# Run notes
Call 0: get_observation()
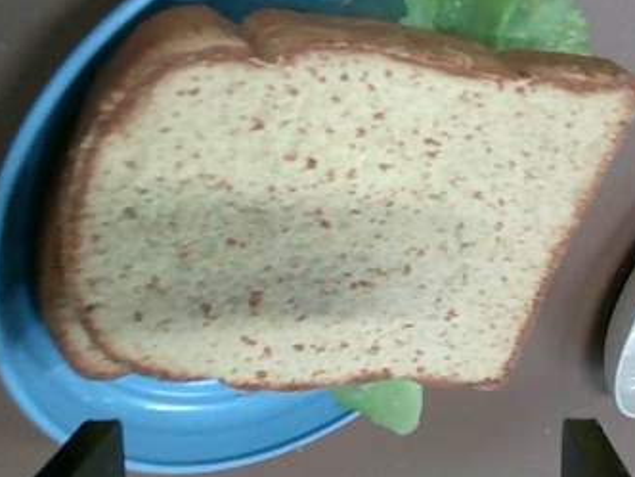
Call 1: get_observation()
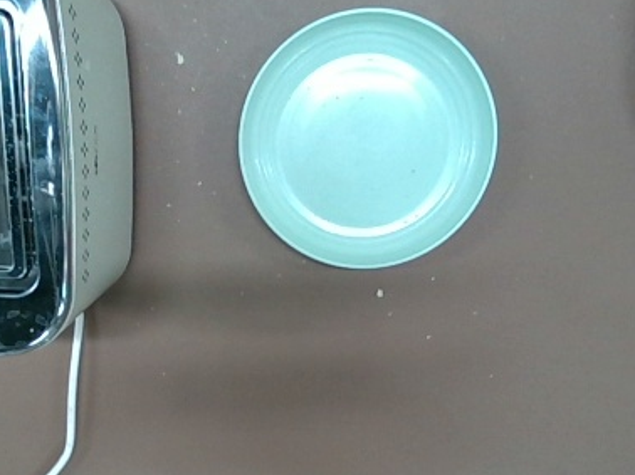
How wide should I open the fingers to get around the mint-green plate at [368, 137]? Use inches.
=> 7.9
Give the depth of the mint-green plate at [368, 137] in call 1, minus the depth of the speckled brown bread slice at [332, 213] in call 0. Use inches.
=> 12.6
